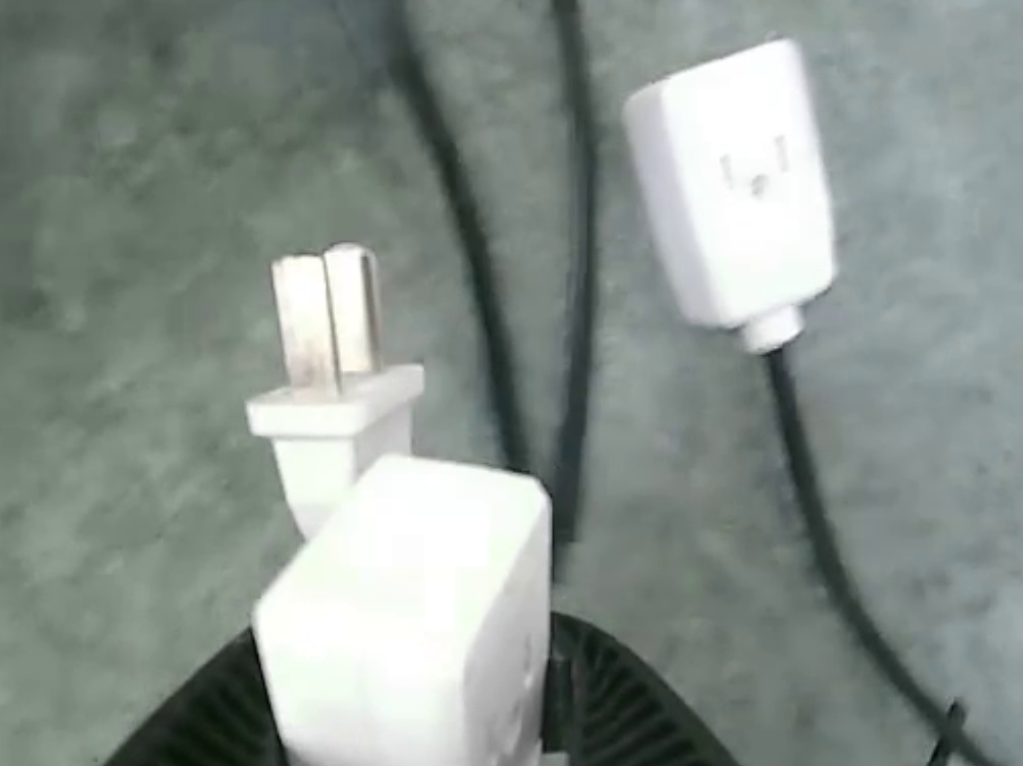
Measured against the plug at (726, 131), does the white socket block at (400, 630) sit left or right in the frame? Answer: Left.
Is the plug narrow enough to grasp if the fingers open to 10 mm? Yes or no? Answer: No.
Vertical direction only, in the image: which way is the white socket block at (400, 630) from the plug, up or down? Answer: Down.
Relative to where the plug is, is the white socket block at (400, 630) farther from the lens or closer to it? Answer: Closer.
